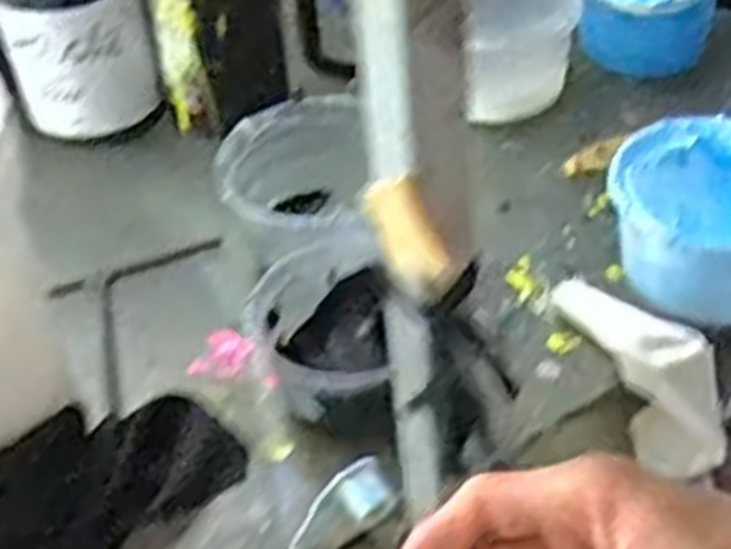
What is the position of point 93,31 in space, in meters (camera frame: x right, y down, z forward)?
(-0.191, -0.172, 0.842)

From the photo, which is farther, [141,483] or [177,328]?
[177,328]

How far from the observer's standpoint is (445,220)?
44.6 centimetres

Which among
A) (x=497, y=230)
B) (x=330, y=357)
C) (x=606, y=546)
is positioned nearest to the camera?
(x=606, y=546)

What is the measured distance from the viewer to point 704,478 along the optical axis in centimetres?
74.0

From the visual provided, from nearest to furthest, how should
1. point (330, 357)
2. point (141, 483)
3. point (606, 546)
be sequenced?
point (606, 546)
point (141, 483)
point (330, 357)

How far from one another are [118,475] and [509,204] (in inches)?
12.71

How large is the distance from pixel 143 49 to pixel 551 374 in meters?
0.396

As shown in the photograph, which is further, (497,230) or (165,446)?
(497,230)

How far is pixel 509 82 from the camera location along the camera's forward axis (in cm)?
88.5

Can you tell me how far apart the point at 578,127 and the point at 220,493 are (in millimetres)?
437

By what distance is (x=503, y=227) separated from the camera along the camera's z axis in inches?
31.60

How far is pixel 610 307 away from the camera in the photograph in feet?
2.313

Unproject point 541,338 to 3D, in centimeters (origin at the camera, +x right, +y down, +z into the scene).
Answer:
(11.2, 4.1, 72.9)

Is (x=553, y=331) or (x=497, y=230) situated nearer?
(x=553, y=331)

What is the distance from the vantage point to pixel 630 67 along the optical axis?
899 millimetres

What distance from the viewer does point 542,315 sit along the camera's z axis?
735 millimetres

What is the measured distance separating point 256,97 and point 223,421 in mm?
271

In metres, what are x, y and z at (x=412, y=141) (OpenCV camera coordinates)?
(0.018, -0.049, 0.430)

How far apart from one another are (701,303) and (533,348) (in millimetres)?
110

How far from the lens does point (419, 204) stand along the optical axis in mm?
439

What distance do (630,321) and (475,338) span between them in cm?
23.7

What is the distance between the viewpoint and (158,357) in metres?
0.735
